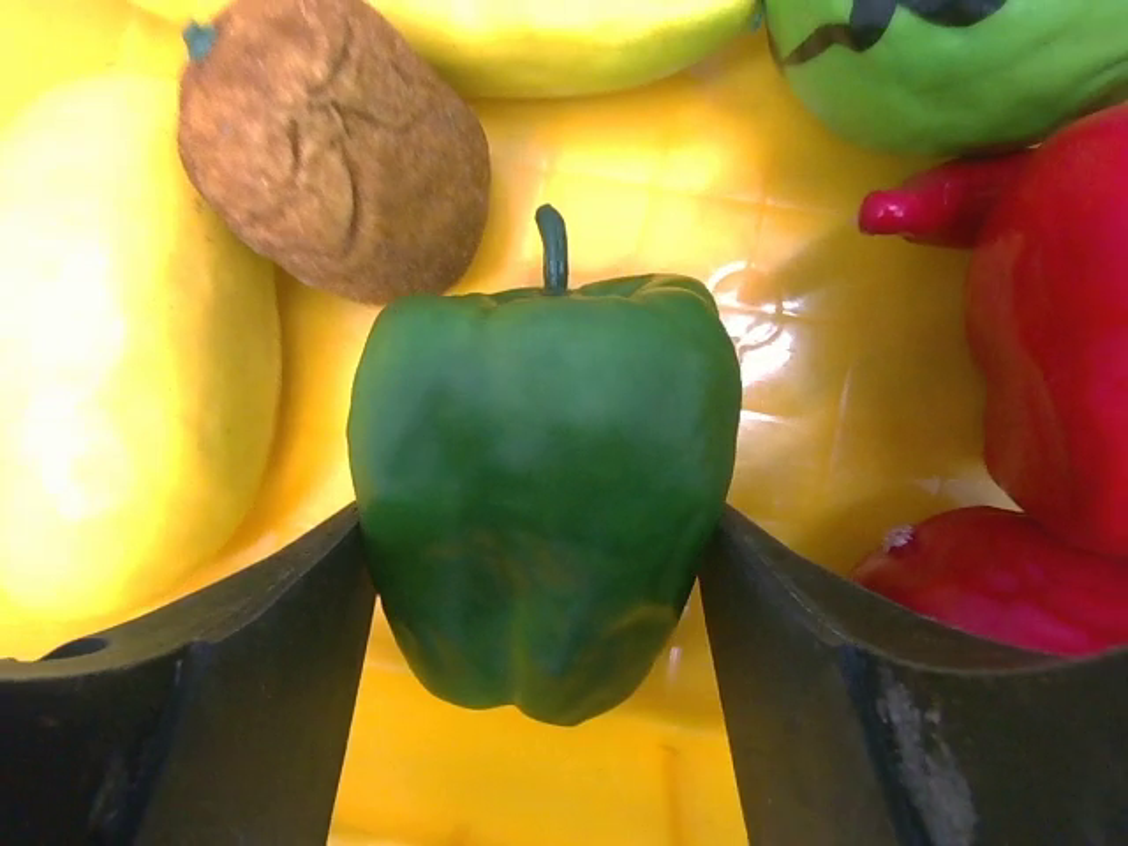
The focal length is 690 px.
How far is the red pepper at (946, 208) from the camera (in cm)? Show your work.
Physical size ~ 1.4 cm
Endpoints: (941, 165), (951, 245)
Apparent size = sqrt((951 - 941)**2 + (245 - 165)**2) = 81 px
Depth = focal length * physical size / apparent size = 690 * 1.4 / 81 = 11.9 cm
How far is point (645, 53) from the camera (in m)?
0.138
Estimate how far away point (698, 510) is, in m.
0.111
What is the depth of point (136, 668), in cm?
5.7
